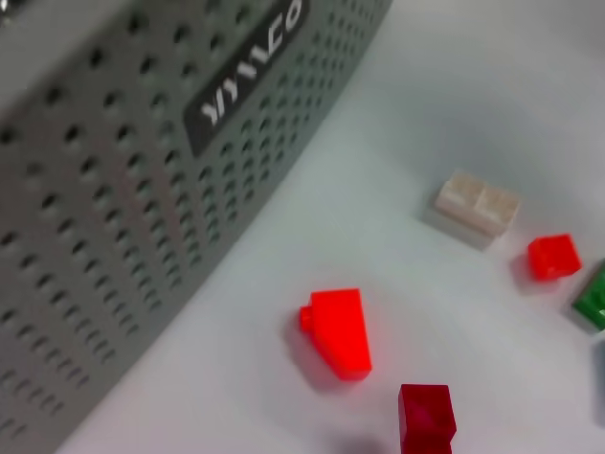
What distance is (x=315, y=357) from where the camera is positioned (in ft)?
0.739

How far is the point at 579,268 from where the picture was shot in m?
0.238

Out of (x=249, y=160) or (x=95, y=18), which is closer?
(x=95, y=18)

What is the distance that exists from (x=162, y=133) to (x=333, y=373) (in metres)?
0.127

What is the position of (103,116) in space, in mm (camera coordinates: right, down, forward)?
(-37, -21, 110)

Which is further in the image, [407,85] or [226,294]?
[407,85]

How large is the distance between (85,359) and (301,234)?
107 mm

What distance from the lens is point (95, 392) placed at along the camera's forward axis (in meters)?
0.189

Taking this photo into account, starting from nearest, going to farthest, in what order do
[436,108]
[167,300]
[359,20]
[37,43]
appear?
[37,43] → [167,300] → [359,20] → [436,108]

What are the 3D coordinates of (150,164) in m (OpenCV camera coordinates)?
(-0.035, -0.015, 0.135)

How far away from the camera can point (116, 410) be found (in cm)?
21.1

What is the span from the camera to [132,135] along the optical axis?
12.2 cm

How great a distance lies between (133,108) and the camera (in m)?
0.117

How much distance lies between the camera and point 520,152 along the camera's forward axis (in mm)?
276

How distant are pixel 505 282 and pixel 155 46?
0.185m

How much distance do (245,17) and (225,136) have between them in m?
0.036

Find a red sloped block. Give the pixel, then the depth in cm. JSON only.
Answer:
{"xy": [339, 330], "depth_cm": 21.6}

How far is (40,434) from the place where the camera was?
0.562 ft
